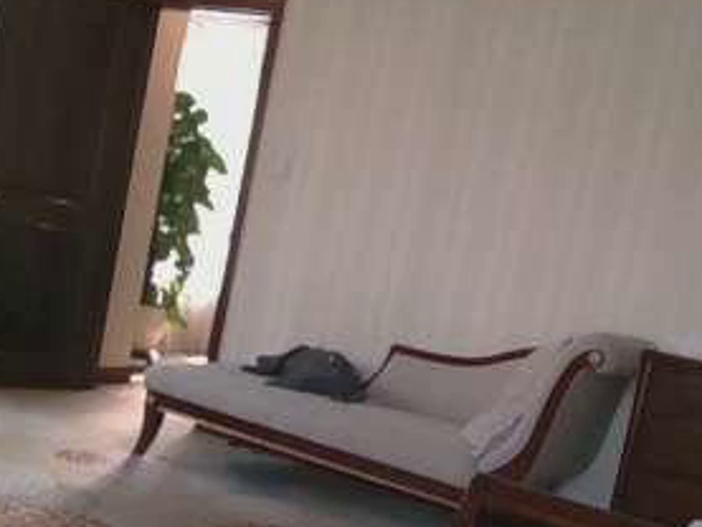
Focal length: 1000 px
distance from camera to pixel column 219, row 518: 334 cm
direct distance pixel column 571, row 272–pixel column 219, row 518: 166 cm
range to pixel column 295, row 168: 460 cm
camera range gap pixel column 178, row 92 over pixel column 571, row 272: 158 cm
depth at pixel column 39, row 249: 489 cm
camera-to-pixel column 480, row 419 distance: 359 cm
depth at pixel column 269, row 16: 473 cm
